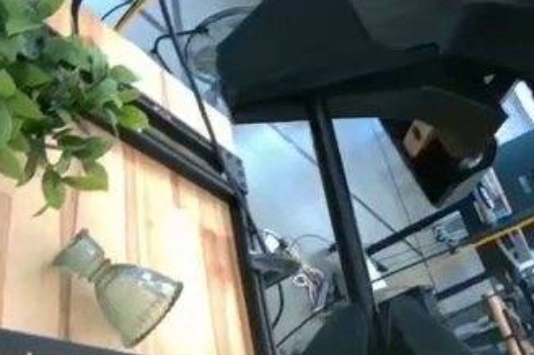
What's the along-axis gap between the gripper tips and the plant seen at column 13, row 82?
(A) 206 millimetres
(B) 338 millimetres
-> A
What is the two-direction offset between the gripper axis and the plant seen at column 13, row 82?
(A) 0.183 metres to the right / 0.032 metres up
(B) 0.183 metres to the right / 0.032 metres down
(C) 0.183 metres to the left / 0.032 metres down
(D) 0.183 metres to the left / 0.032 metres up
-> D
